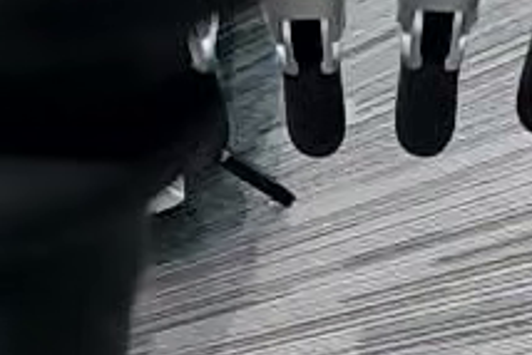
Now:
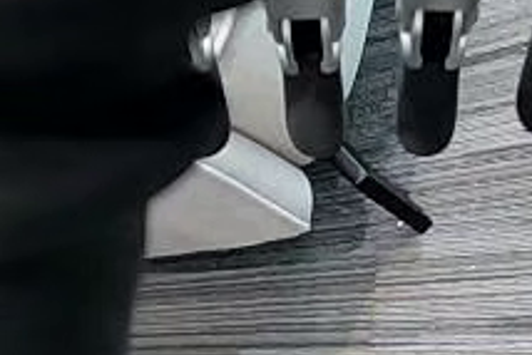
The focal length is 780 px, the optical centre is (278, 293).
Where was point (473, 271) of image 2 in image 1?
[328, 227]
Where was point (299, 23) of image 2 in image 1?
on the gripper
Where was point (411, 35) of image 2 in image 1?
on the gripper
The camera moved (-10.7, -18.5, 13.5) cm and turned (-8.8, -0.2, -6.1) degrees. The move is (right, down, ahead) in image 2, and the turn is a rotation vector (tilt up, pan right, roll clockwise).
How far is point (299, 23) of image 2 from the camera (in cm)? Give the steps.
Match in image 1: it moves with the camera, so can't triangulate
Depth by eye ~ 15.9 cm
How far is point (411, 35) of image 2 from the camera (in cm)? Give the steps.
Match in image 1: it moves with the camera, so can't triangulate
Depth by eye ~ 16.5 cm
